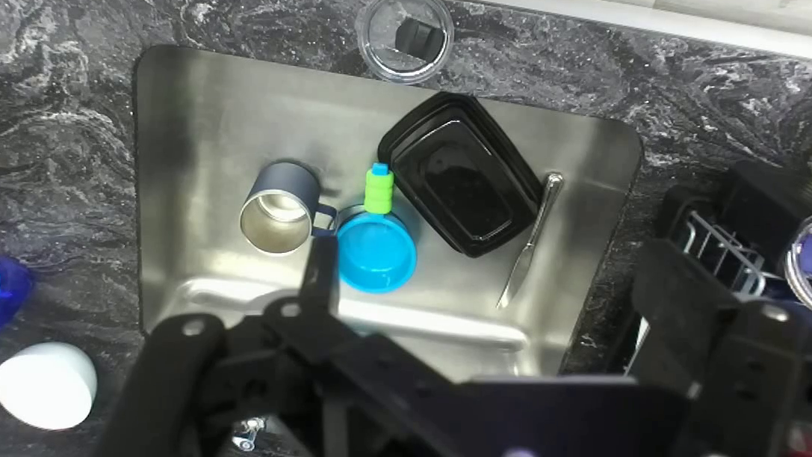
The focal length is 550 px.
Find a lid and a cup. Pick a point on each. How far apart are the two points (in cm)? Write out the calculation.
Lid: at (404, 24), depth ~ 50.7 cm
Cup: at (281, 205), depth ~ 72.8 cm
Difference in the image plane ~ 23.4 cm
Depth difference = 72.8 - 50.7 = 22.1 cm
Total distance = sqrt(difference in the image plane**2 + depth difference**2) = sqrt(23.4**2 + 22.1**2) = 32.2 cm
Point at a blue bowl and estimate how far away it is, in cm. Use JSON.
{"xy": [377, 246], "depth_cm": 77.3}
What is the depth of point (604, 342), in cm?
67.5
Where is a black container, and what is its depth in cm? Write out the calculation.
Location: (467, 181)
Edges: (412, 111), (513, 237)
Apparent span = sqrt((513 - 412)**2 + (237 - 111)**2) = 161 px
Physical span ~ 21.4 cm
Distance from the camera = focal length * physical span / apparent span = 550 * 21.4 / 161 = 73.1 cm
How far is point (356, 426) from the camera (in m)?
0.098
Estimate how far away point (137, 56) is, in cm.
55.1
